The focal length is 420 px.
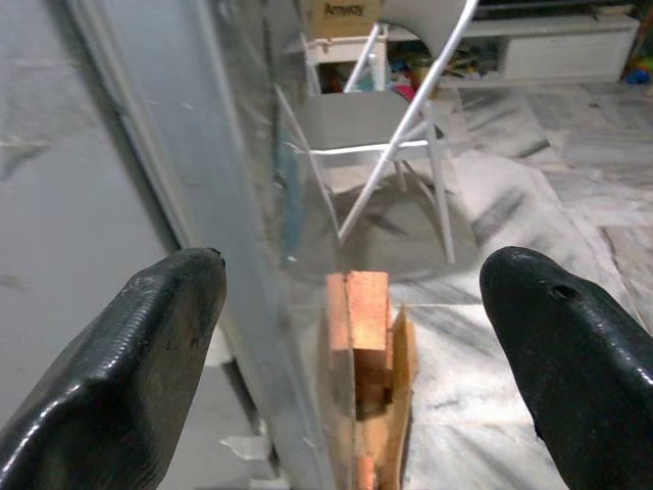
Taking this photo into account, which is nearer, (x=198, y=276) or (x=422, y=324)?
(x=198, y=276)

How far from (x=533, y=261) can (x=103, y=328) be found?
7.9cm

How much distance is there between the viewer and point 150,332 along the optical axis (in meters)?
0.064

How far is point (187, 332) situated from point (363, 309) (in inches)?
30.08

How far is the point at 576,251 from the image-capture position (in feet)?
3.891

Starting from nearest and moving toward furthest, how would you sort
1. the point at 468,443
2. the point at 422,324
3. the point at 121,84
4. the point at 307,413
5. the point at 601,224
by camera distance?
the point at 121,84 < the point at 307,413 < the point at 468,443 < the point at 422,324 < the point at 601,224

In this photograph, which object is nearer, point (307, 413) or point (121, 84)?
point (121, 84)

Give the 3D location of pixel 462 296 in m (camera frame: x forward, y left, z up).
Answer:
(1.075, -0.345, -0.134)

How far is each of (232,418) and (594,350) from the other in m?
0.299

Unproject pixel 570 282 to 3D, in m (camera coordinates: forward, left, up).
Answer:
(0.074, -0.043, -0.007)

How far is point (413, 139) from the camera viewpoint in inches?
36.81

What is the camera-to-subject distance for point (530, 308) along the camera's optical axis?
8.0 cm

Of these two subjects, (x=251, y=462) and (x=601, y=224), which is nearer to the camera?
(x=251, y=462)

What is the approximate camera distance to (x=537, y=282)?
0.078 m

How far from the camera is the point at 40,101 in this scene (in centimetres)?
16.6

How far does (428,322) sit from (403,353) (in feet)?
0.496

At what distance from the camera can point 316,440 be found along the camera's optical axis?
13.49 inches

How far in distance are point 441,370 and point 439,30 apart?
0.716 m

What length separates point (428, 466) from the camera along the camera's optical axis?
78.1 centimetres

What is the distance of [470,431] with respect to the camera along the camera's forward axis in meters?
0.821

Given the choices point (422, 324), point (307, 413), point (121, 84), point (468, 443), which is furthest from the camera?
point (422, 324)

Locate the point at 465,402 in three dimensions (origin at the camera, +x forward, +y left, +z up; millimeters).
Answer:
(863, -284, -327)

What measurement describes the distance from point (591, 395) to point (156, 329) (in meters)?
0.068
